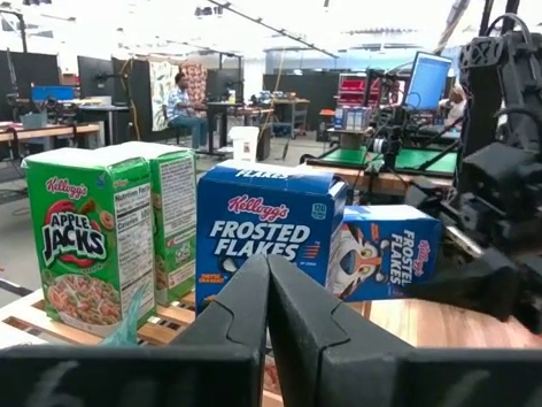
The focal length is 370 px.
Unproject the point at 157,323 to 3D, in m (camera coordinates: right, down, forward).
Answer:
(-0.085, 0.089, 0.269)

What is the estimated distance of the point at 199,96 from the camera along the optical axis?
543.9 cm

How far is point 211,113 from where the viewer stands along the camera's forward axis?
5403 mm

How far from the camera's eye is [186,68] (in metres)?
5.277

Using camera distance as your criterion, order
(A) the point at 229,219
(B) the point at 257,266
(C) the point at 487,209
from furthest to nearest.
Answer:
(C) the point at 487,209, (A) the point at 229,219, (B) the point at 257,266

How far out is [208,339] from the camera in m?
0.058

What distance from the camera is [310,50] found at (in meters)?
5.379

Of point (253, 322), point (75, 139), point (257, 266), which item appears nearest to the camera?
point (253, 322)

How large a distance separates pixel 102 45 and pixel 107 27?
9.99 inches

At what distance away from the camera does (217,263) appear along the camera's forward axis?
20.3 cm

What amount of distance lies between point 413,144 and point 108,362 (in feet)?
7.692

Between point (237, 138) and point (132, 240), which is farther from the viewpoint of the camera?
point (237, 138)

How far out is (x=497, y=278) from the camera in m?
0.305

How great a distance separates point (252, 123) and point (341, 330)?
18.541 feet

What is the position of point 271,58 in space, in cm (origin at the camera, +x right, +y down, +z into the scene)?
(-0.6, -210.6, 543.2)

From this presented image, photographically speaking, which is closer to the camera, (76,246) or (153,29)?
(76,246)

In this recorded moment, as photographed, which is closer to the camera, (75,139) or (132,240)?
(132,240)

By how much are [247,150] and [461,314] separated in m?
4.950

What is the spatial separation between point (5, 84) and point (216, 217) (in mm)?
5161

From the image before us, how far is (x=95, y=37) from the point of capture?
4.923 metres

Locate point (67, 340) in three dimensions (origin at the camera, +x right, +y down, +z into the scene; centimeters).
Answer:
(-14.4, 9.7, 24.8)

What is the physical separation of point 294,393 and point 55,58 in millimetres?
5572

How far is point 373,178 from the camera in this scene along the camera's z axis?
1.699 metres
